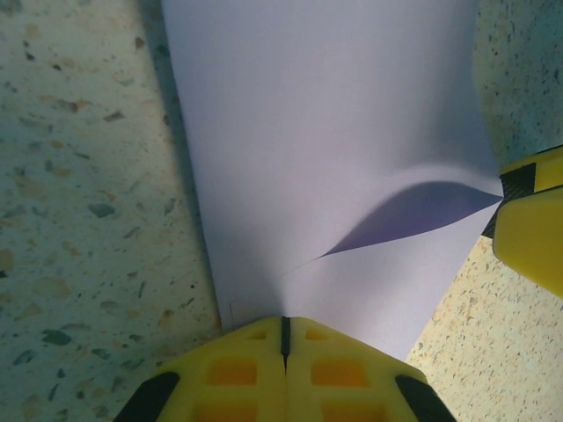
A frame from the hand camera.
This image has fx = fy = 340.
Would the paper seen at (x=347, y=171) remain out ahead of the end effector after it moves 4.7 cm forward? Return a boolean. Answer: false
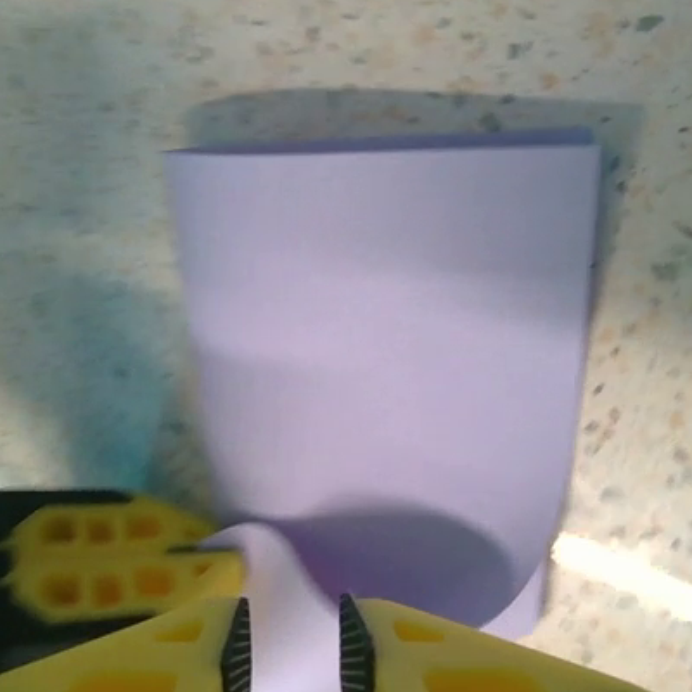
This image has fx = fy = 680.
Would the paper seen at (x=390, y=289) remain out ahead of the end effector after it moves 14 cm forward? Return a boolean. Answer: false
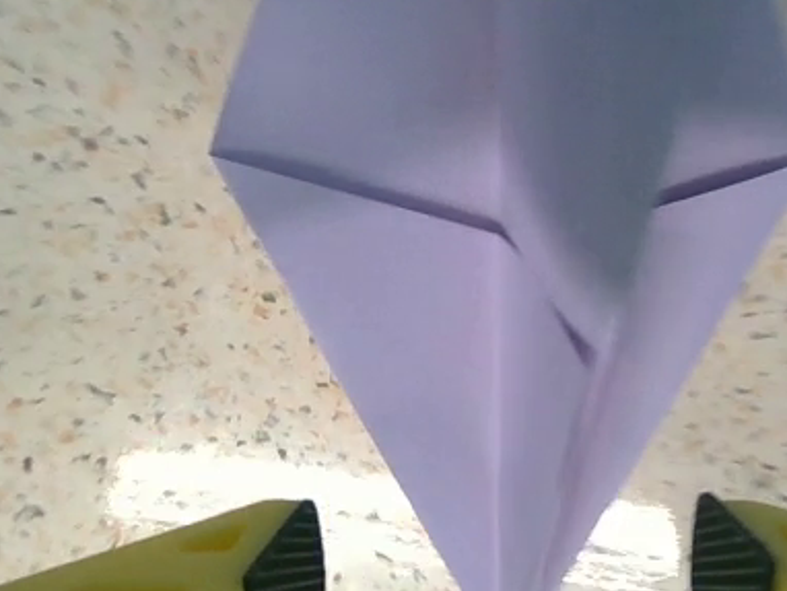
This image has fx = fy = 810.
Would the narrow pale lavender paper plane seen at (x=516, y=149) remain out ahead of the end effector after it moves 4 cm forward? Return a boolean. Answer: true
